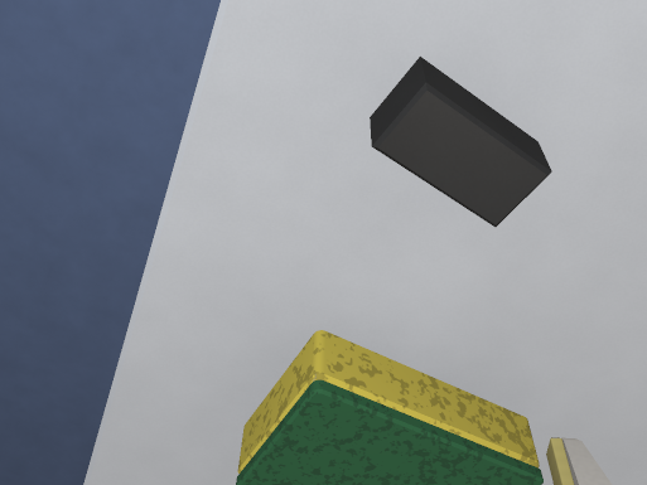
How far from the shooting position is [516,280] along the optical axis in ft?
0.828

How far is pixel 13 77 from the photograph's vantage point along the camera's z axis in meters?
1.030

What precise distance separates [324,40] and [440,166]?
0.048 meters

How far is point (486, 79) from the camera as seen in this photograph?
0.689ft

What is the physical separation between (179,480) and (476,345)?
0.463ft

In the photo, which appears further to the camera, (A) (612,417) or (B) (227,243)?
(A) (612,417)

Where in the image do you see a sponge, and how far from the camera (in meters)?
[382, 444], 0.256 meters

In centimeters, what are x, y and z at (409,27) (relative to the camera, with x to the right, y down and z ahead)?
(2.4, -5.9, 20.1)

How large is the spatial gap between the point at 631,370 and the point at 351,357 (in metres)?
0.107

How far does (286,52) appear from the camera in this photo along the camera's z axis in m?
0.207

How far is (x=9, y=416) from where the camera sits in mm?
1436

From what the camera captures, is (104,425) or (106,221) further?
(106,221)

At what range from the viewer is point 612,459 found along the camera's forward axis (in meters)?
0.306

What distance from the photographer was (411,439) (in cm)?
25.4

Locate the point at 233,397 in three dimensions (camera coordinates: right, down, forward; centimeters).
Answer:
(-3.4, 6.0, 28.9)

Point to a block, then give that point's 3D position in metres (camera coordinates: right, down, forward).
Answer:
(458, 144), at (0.037, -0.027, 0.199)

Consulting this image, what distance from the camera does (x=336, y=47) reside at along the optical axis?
205 millimetres

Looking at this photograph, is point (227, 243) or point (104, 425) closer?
point (227, 243)

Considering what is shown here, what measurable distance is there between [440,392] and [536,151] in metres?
0.104
